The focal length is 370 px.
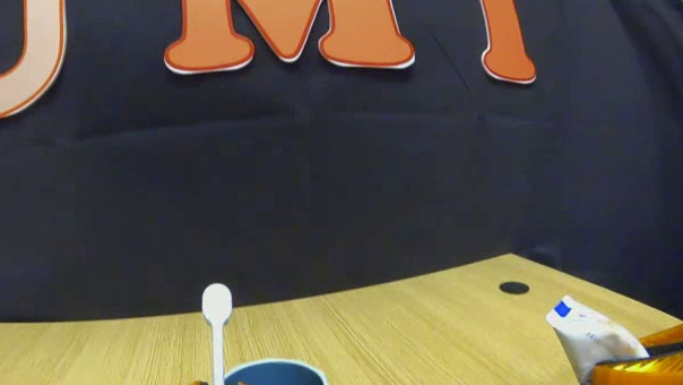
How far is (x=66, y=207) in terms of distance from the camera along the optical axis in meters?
0.415

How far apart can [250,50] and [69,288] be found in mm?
509

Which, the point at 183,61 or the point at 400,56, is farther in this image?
the point at 400,56

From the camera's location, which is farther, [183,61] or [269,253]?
[269,253]

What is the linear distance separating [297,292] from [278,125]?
1.021ft

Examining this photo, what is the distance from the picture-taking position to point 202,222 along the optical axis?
50.4 centimetres

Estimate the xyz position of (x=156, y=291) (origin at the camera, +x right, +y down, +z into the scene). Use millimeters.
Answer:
(-284, 177, 492)

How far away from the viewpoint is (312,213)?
0.569 metres

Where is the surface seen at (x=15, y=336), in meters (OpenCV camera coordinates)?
(-0.500, 0.259, 0.353)

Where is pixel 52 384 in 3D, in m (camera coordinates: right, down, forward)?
(-0.335, 0.270, 0.276)

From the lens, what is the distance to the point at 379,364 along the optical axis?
1.328 ft

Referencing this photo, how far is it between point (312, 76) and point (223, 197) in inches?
9.77

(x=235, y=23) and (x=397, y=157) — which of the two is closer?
(x=235, y=23)

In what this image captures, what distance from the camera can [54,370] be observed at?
30.2 centimetres

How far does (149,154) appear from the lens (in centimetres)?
45.6

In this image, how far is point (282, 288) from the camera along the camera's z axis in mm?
574

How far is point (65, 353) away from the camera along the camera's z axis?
346mm

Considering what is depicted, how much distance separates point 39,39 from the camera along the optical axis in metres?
0.352

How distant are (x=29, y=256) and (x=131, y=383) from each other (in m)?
0.297

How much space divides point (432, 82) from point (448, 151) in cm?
14.0

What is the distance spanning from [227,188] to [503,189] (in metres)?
0.559
